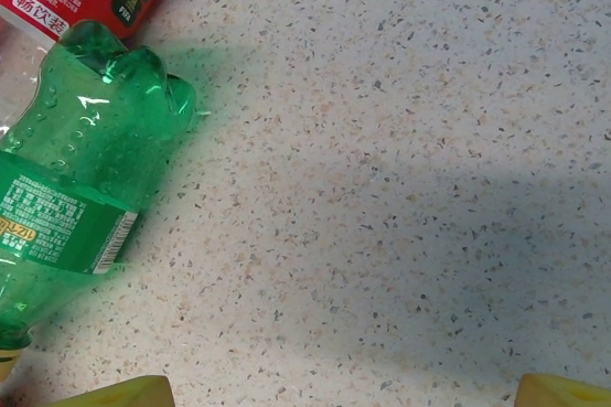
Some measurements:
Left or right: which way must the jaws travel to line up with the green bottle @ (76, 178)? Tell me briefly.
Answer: To grasp the green bottle @ (76, 178), the jaws have to slide left.
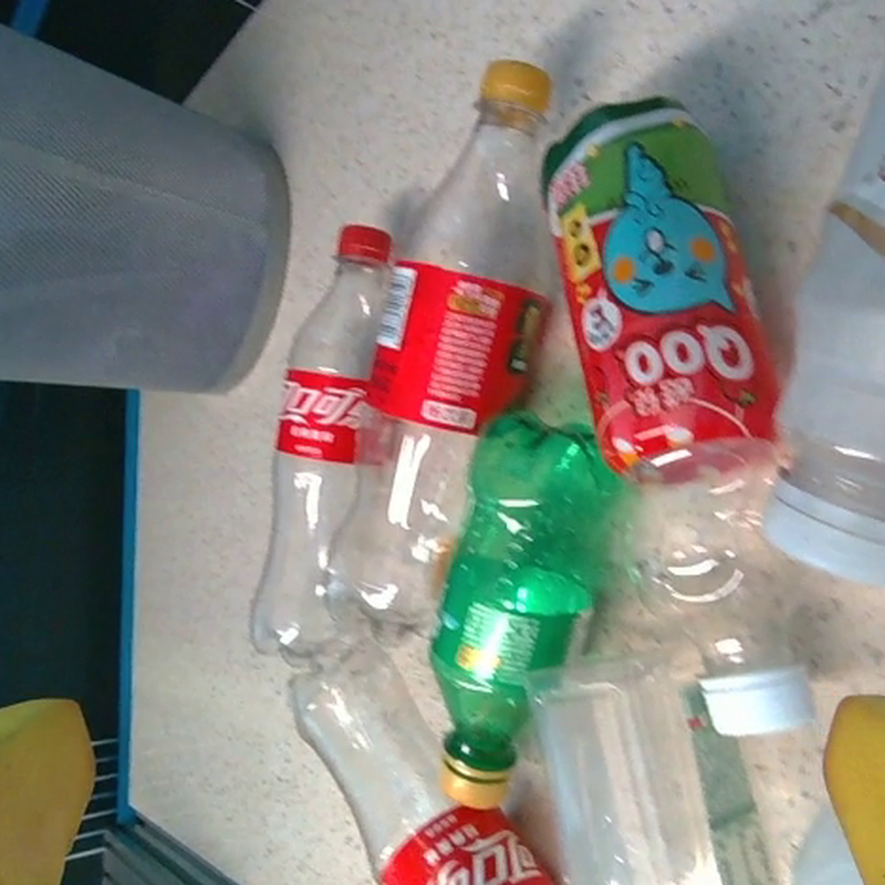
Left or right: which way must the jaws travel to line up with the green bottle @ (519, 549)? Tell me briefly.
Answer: To grasp the green bottle @ (519, 549), the jaws have to slide right.
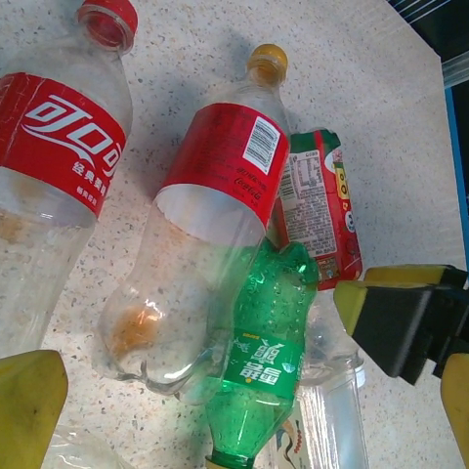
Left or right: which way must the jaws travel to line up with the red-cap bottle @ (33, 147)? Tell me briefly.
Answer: To grasp the red-cap bottle @ (33, 147), the jaws have to slide left.
